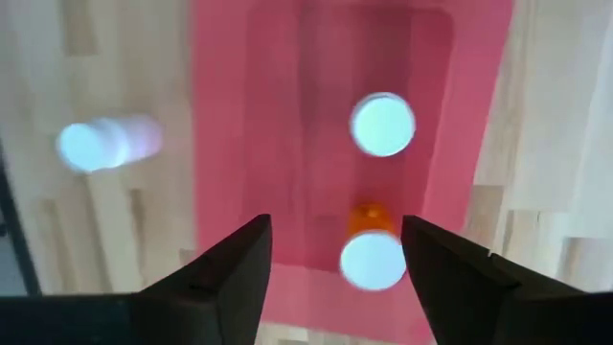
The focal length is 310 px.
range to the spot at pixel (292, 259) (inches):
11.9
the spot at pixel (371, 254) depth (from camera) (inches):
8.6
the spot at pixel (260, 309) depth (inches):
3.6
farther of the spot at pixel (219, 31) and the spot at pixel (382, 274):
spot at pixel (219, 31)
depth of the spot at pixel (13, 236) (inches):
13.5
depth of the spot at pixel (59, 75) (inches):
11.2
